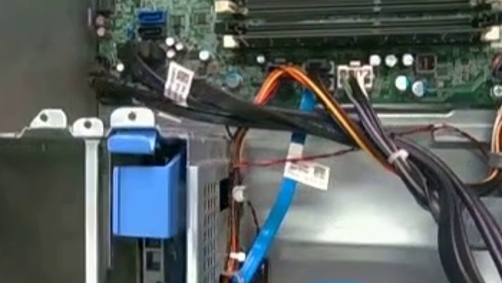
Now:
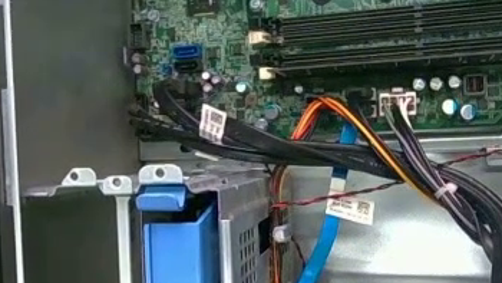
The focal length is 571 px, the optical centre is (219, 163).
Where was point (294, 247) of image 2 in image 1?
[250, 212]
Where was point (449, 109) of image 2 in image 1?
[402, 85]
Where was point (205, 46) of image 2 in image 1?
[170, 13]
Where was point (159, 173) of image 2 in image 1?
[132, 116]
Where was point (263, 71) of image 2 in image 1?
[227, 39]
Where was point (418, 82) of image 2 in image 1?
[374, 58]
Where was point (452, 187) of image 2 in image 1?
[404, 153]
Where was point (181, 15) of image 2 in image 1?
out of view
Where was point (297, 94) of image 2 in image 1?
[259, 64]
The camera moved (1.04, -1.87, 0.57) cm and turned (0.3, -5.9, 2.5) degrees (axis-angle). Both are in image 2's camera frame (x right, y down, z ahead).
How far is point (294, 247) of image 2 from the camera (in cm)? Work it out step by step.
Same point in image 1: (250, 212)
Lens distortion: small
Without the rotation = (250, 212) rotated by (-0.3, 5.9, -2.5) degrees = (312, 213)
Shift in y = 213 - 247 = -34 px
Pixels from centre = 213 - 163 = 50 px
Depth = (focal length × move down - pixels from centre × move ahead) / shift = (571 × (-1.87) - 50 × 0.57) / (-34) = (-1067.77 - 28.5) / (-34) = -1096.27 / (-34) = 32.2 cm
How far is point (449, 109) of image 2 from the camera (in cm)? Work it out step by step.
Same point in image 1: (402, 85)
Lens distortion: small
Without the rotation = (402, 85) rotated by (-0.3, 5.9, -2.5) degrees = (465, 76)
Shift in y = 76 - 109 = -33 px
Pixels from centre = 76 - 163 = -87 px
Depth = (focal length × move down - pixels from centre × move ahead) / shift = (571 × (-1.87) - (-87) × 0.57) / (-33) = (-1067.77 - (-49.59)) / (-33) = -1018.18 / (-33) = 30.9 cm
